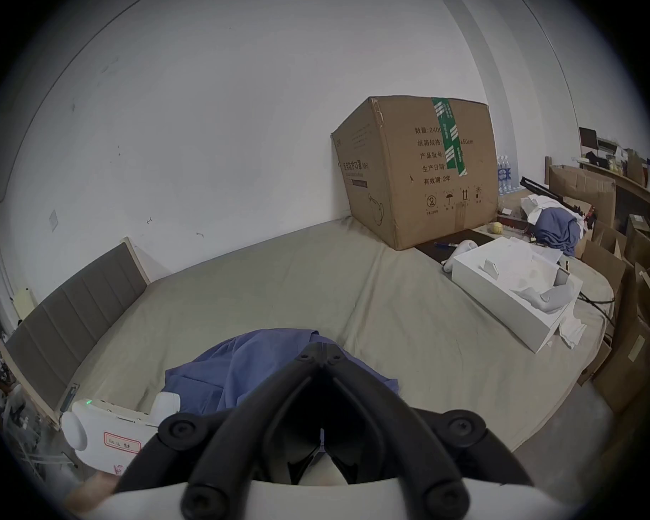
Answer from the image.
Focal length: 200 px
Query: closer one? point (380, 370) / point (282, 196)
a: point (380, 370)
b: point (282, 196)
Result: a: point (380, 370)
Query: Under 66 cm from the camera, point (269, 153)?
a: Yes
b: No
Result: b: No
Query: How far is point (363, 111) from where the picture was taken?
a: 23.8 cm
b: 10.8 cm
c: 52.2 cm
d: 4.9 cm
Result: c: 52.2 cm
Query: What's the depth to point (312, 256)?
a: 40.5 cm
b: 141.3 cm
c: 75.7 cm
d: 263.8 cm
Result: c: 75.7 cm
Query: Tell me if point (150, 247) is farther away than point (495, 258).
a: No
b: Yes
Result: b: Yes
